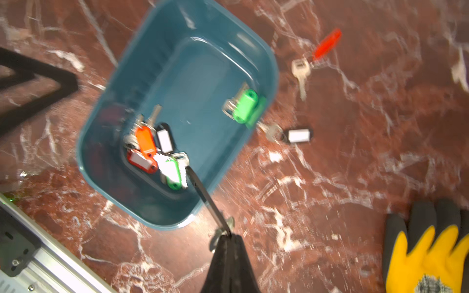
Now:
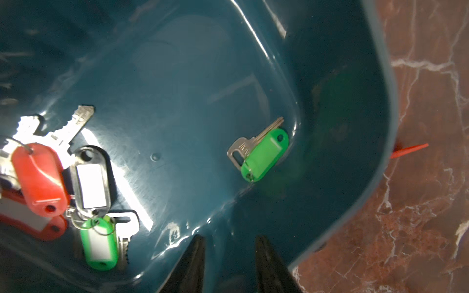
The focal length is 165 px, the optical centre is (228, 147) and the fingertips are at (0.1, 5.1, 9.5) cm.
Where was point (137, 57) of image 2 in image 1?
[173, 77]
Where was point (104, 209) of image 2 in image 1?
[171, 152]
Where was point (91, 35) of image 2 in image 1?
[155, 74]
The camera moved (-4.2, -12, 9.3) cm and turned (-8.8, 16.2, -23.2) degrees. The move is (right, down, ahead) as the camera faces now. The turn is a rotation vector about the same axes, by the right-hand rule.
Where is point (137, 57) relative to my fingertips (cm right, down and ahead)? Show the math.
In image 1: (173, 77)
Lens distortion: small
Without the rotation = (173, 77) rotated by (8.8, -16.2, 23.2) degrees = (155, 2)
Disparity in y = 2 - 57 = -55 px
Pixels from centre = 2 - 147 = -145 px
Depth = (focal length · move down - pixels from centre · move ahead) / disparity = (165 · (-12) - (-145) · 9.3) / (-55) = (-1980 - (-1348.5)) / (-55) = -631.5 / (-55) = 11.5 cm
Right of the camera ≈ -6.4 cm
Down from the camera ≈ -5.9 cm
From the fingertips = (right, down, depth) - fingertips = (-6.4, -5.9, 11.5) - (0.1, 5.1, 9.5) = (-6.5, -11.0, 2.0) cm
Between the fingers? no
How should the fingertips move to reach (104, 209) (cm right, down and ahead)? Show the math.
In image 1: (171, 152)
Lens distortion: small
Without the rotation = (171, 152) rotated by (8.8, -16.2, 23.2) degrees = (120, 88)
Disparity in y = 88 - 209 = -121 px
Pixels from centre = 88 - 147 = -59 px
Depth = (focal length · move down - pixels from centre · move ahead) / disparity = (165 · (-12) - (-59) · 9.3) / (-121) = (-1980 - (-548.7)) / (-121) = -1431.3 / (-121) = 11.8 cm
Right of the camera ≈ -8.9 cm
Down from the camera ≈ 4.1 cm
From the fingertips = (right, down, depth) - fingertips = (-8.9, 4.1, 11.8) - (0.1, 5.1, 9.5) = (-9.0, -1.0, 2.3) cm
Between the fingers? no
